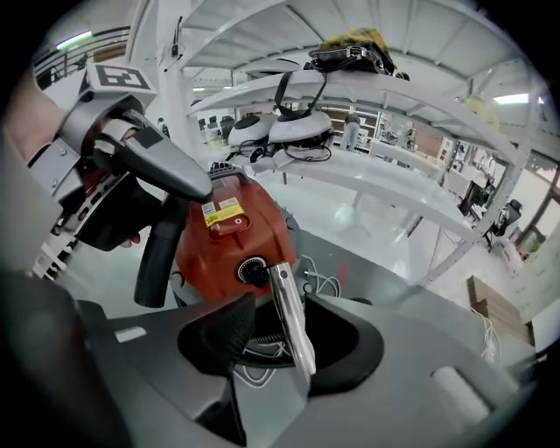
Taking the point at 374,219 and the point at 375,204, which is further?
the point at 375,204

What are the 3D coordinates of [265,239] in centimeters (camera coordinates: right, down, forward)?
(-2.1, 1.6, 18.3)

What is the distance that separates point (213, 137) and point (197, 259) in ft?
17.933

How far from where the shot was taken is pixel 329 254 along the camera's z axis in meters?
0.645

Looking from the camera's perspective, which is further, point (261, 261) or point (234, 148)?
point (234, 148)

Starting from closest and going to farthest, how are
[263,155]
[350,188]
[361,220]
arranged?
[350,188] < [263,155] < [361,220]

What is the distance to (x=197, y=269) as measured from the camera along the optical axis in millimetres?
164

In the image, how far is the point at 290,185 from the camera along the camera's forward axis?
150.5 centimetres

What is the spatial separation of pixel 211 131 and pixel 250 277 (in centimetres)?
563.4

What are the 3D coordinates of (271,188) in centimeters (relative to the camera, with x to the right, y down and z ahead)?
(-9.7, -44.0, 145.1)

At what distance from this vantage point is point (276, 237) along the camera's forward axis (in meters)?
0.192

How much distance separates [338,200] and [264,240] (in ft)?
4.059

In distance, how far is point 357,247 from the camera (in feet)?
2.563

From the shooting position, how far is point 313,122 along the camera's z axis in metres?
0.533

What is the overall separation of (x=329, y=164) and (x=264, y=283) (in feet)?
1.986

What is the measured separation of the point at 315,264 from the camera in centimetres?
60.5

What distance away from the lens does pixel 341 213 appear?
1.065m
